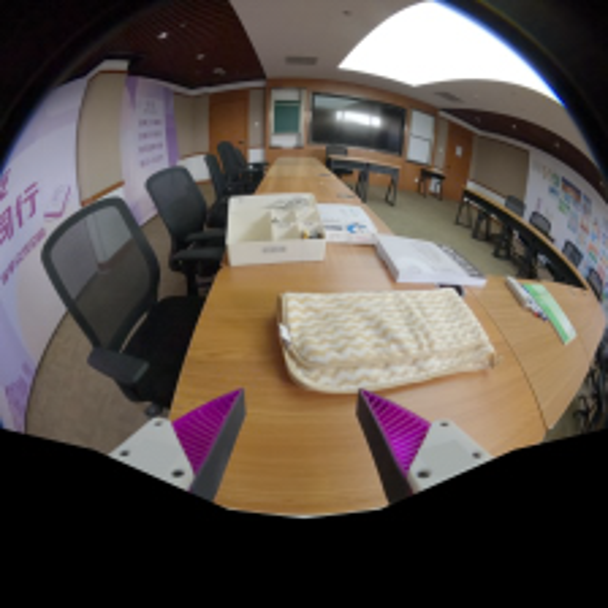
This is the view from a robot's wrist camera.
In this image, the depth of the wooden table @ 299,435 is roughly 23.6 centimetres.
In this image, the depth of the white box @ 275,229 is roughly 51.4 centimetres.
In this image, the depth of the spot at 438,365 is roughly 29.5 centimetres.
In this image, the depth of the spot at 470,348 is roughly 30.8 centimetres.
In this image, the depth of the spot at 169,337 is roughly 74.4 centimetres.
In this image, the depth of the screen @ 354,123 is roughly 418.6 centimetres.
